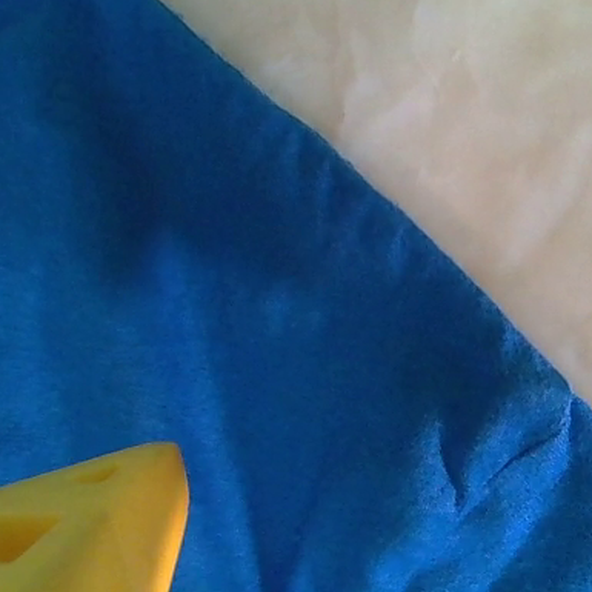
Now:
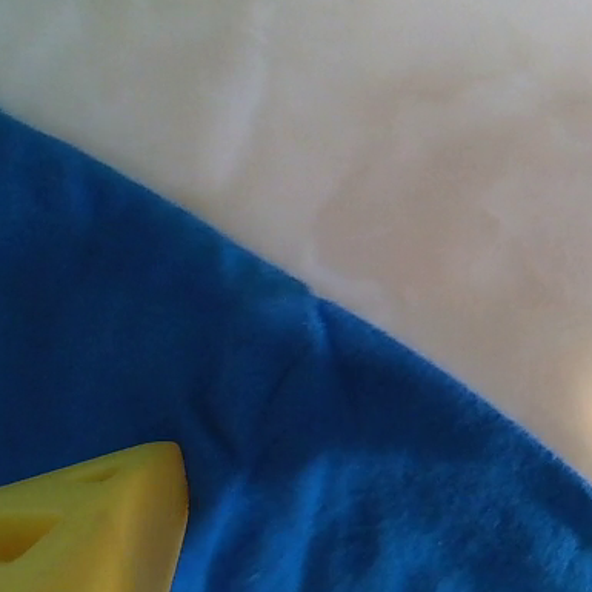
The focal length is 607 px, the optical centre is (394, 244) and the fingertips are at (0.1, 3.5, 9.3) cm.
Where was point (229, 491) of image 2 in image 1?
[444, 527]
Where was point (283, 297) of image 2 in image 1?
[548, 388]
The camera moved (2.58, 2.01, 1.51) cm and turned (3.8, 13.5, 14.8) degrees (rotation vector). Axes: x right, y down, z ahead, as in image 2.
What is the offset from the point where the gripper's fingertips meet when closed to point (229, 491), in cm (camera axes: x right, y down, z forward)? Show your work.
Same point in image 1: (444, 527)
Lens distortion: small
Corrected for the turn = (444, 527) rotated by (-3.8, -13.5, -14.8) degrees = (379, 571)
Disparity in x = 379 − 229 = 150 px
Pixels from centre = 379 − 394 = -15 px
Depth = (focal length × move right − pixels from centre × move ahead) / disparity = (607 × 2.58 − (-15) × 1.51) / 150 = (1566.06 − (-22.65)) / 150 = 1588.71 / 150 = 10.6 cm
Right of the camera = (x − centre x) × depth / focal length = (229 − 394) × 10.6 / 607 = -2.9 cm
Down from the camera = (y − centre y) × depth / focal length = (491 − 244) × 10.6 / 607 = 4.3 cm
Offset = (right, down, depth) − fingertips = (-2.9, 4.3, 10.6) − (0.1, 3.5, 9.3) = (-3.0, 0.8, 1.3) cm
Between the fingers? maybe
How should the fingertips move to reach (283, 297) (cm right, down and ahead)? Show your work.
Same point in image 1: (548, 388)
Lens distortion: small
Corrected for the turn = (548, 388) rotated by (-3.8, -13.5, -14.8) degrees = (440, 399)
Disparity in x = 440 − 283 = 157 px
Pixels from centre = 440 − 394 = 46 px
Depth = (focal length × move right − pixels from centre × move ahead) / disparity = (607 × 2.58 − 46 × 1.51) / 157 = (1566.06 − 69.46) / 157 = 1496.6 / 157 = 9.5 cm
Right of the camera = (x − centre x) × depth / focal length = (283 − 394) × 9.5 / 607 = -1.7 cm
Down from the camera = (y − centre y) × depth / focal length = (297 − 244) × 9.5 / 607 = 0.8 cm
Offset = (right, down, depth) − fingertips = (-1.7, 0.8, 9.5) − (0.1, 3.5, 9.3) = (-1.8, -2.7, 0.2) cm
Between the fingers? no
